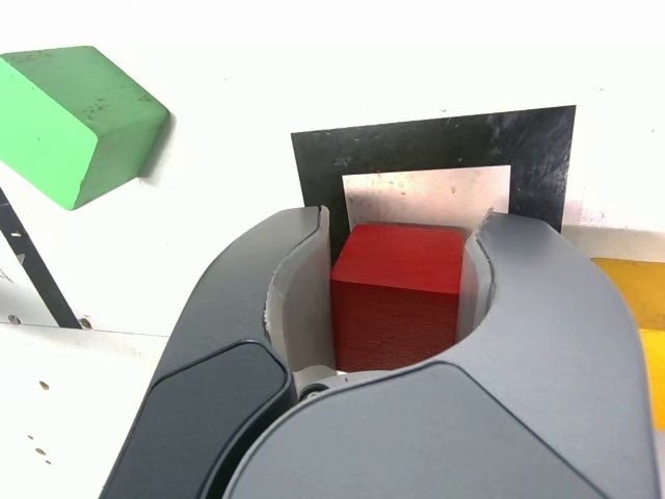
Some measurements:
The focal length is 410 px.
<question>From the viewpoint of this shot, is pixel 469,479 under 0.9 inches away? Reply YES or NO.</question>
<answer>NO</answer>
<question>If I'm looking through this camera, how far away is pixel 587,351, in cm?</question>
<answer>Estimated at 6.4 centimeters.</answer>
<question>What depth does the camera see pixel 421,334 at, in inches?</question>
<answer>Looks like 4.8 inches.</answer>
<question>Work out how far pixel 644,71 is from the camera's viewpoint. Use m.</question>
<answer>It's about 0.118 meters away.</answer>
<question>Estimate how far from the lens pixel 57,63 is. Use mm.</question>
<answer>Pixel 57,63 sits about 141 millimeters away.</answer>
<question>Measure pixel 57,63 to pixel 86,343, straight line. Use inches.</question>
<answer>7.5 inches or so.</answer>
